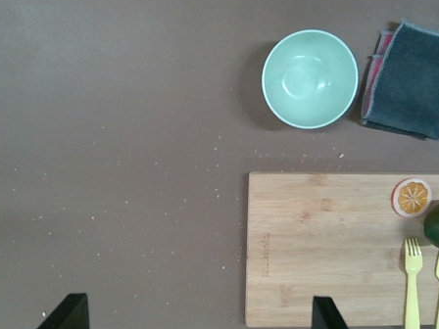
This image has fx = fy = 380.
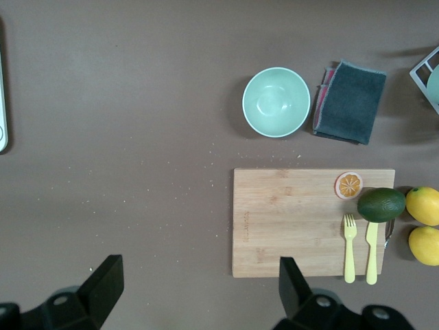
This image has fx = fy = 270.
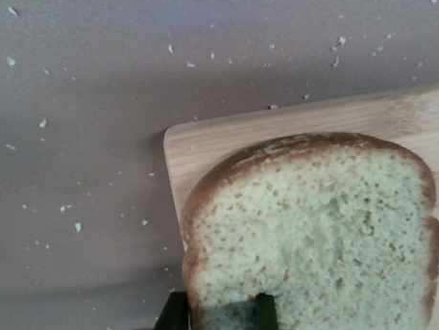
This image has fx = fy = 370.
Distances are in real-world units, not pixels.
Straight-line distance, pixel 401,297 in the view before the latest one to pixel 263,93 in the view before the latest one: 565 millimetres.
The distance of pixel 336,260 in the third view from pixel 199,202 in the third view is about 59 millimetres.
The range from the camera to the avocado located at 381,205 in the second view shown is 489 millimetres.
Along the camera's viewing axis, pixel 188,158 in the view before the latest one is 529 millimetres out.
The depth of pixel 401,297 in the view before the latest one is 607 millimetres.
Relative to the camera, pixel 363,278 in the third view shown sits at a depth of 146 millimetres.
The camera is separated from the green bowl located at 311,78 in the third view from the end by 501 millimetres.
